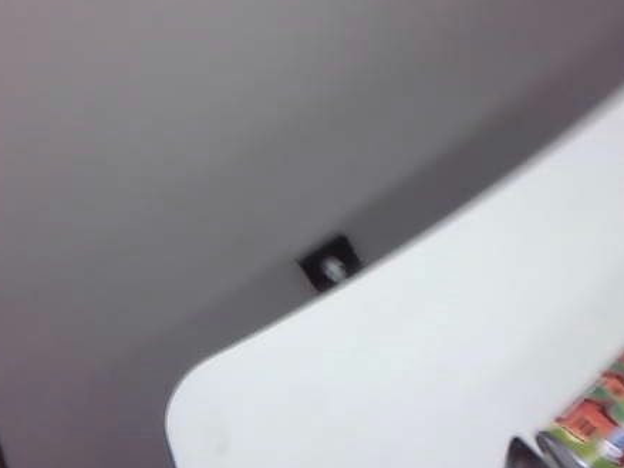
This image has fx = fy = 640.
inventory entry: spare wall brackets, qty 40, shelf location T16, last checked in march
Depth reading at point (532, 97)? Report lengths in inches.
approximately 40.4 inches
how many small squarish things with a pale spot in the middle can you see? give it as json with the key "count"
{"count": 1}
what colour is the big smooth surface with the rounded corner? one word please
white
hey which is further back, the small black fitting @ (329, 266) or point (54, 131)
the small black fitting @ (329, 266)
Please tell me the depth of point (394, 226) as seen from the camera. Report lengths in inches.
approximately 41.9 inches
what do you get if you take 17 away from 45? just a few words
you get 28
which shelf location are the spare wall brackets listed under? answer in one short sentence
the spare wall brackets are listed under shelf location T16.
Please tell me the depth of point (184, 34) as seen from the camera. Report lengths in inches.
approximately 28.8 inches
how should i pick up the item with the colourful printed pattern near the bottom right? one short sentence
grip it gently around the sides so you don't crush or dent it.
